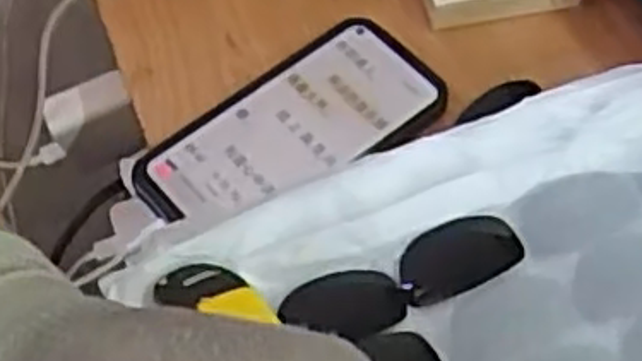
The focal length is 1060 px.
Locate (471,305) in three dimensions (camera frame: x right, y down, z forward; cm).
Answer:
(6.2, 5.2, 43.6)

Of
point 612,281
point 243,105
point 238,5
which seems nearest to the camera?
point 612,281

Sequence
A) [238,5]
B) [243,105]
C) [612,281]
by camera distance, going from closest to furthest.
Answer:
1. [612,281]
2. [243,105]
3. [238,5]

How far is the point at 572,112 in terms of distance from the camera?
1.529 ft

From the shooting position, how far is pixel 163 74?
607mm

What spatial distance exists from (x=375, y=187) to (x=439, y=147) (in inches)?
1.32

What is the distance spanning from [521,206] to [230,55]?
0.225m

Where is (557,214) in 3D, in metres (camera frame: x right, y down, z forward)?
(0.104, 0.015, 0.462)

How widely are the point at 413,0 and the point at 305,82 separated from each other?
0.322 ft

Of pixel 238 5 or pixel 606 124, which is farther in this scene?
pixel 238 5

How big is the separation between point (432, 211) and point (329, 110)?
0.140 metres

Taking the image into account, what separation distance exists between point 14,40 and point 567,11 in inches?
16.08

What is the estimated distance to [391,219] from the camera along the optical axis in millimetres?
444

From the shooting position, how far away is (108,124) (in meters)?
0.643

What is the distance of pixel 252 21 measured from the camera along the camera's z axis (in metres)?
0.627

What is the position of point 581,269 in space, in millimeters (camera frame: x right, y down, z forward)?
(111, 38, 448)

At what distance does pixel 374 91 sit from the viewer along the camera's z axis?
1.878 feet

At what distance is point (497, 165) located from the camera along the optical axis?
457 millimetres

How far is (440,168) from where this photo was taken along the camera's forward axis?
449 mm

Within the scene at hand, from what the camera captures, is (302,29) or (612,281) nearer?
(612,281)

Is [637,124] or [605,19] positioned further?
[605,19]

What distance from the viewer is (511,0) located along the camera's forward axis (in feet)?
1.988
